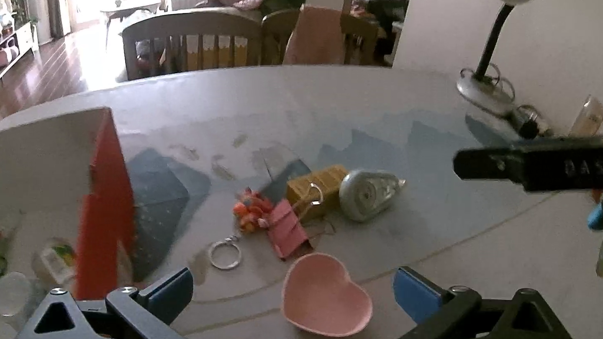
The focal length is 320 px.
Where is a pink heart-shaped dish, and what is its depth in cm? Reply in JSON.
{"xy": [325, 303], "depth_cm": 24.0}
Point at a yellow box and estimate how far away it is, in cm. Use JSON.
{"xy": [316, 188], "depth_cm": 30.7}
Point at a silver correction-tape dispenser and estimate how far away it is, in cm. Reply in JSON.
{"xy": [367, 189], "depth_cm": 31.2}
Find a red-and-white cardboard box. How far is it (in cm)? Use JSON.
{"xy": [105, 205], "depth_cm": 19.9}
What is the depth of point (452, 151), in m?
0.457
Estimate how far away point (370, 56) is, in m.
1.114
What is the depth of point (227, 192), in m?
0.334
